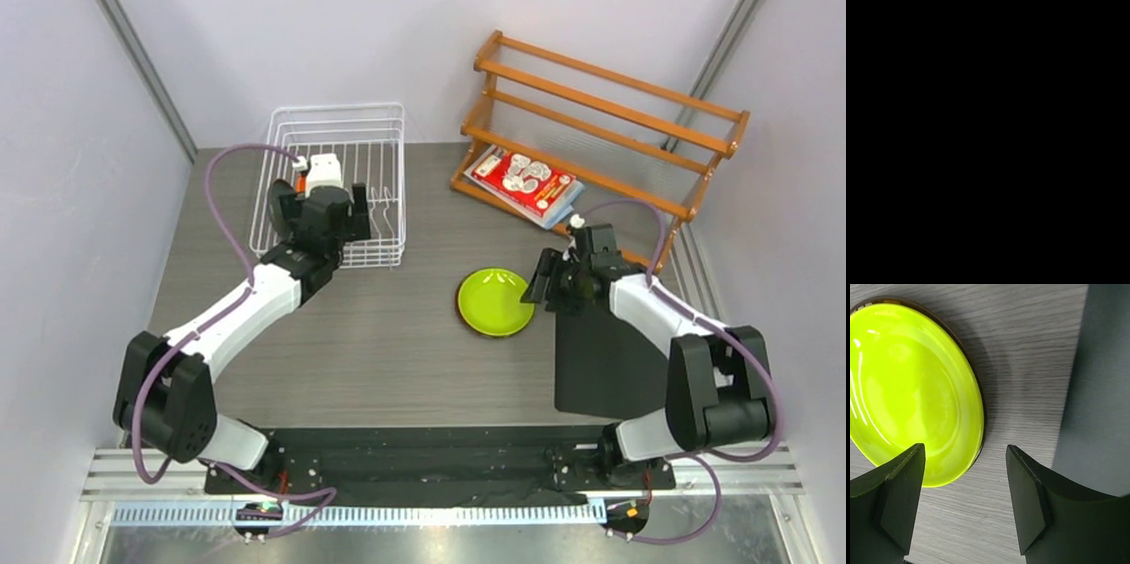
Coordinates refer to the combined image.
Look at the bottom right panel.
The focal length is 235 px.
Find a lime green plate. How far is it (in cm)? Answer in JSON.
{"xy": [905, 396], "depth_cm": 19.8}
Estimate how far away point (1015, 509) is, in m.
0.117
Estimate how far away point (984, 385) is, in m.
0.175
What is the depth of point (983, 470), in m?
0.206
